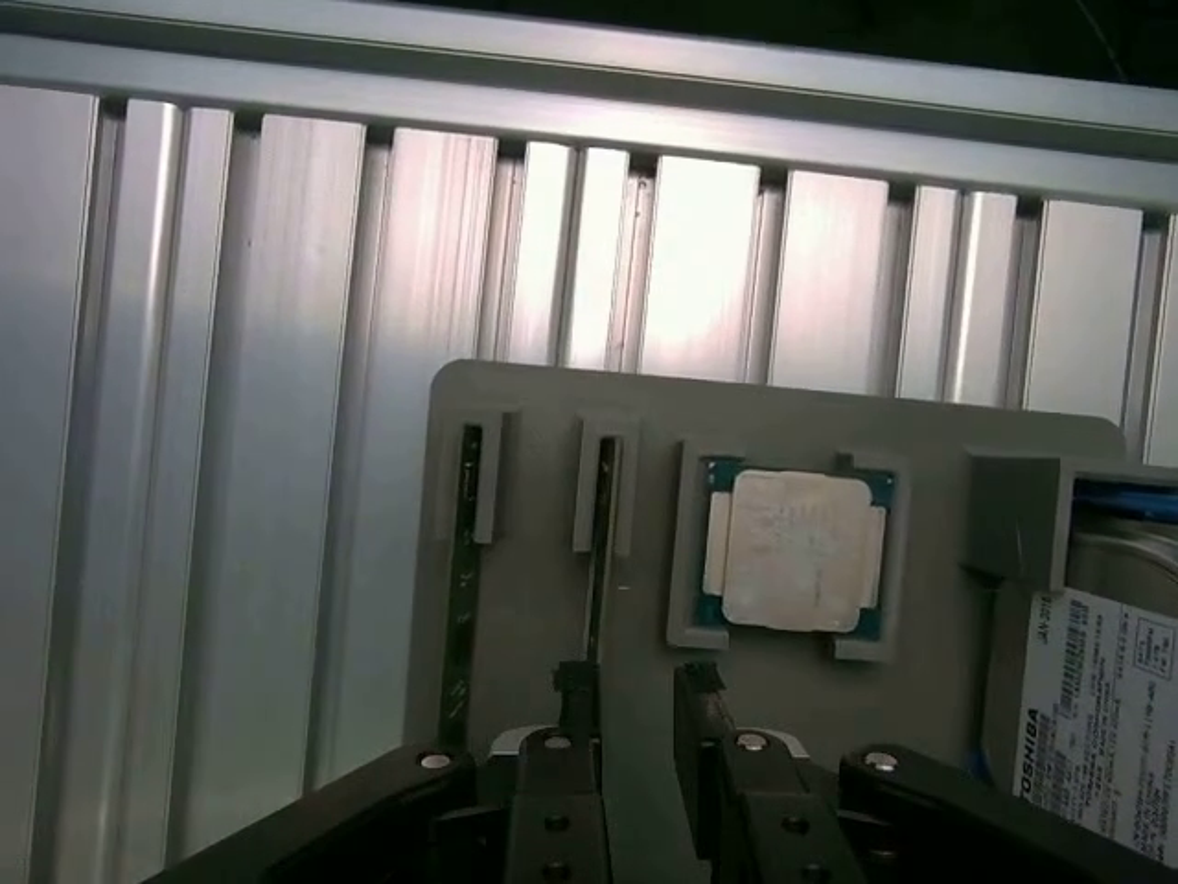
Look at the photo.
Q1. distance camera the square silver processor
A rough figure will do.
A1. roughly 20 centimeters

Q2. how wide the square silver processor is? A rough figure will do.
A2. roughly 5 centimeters

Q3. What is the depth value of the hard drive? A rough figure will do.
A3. roughly 16 centimeters

